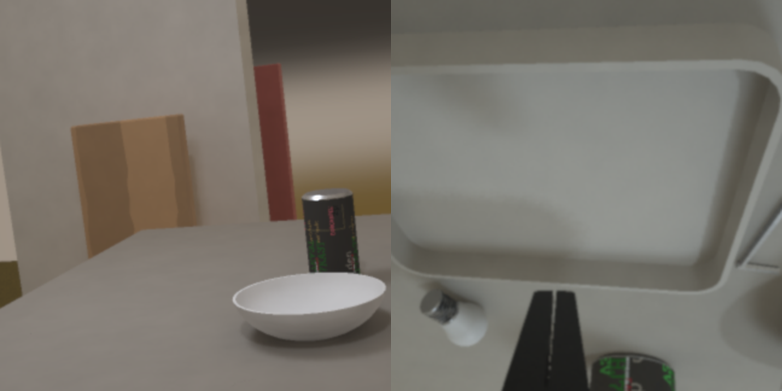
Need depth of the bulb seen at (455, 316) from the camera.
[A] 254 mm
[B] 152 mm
[A]
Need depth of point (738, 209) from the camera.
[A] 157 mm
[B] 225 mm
[A]
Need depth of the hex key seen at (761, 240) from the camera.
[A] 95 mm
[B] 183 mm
[B]
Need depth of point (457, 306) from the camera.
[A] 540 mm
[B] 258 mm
[B]
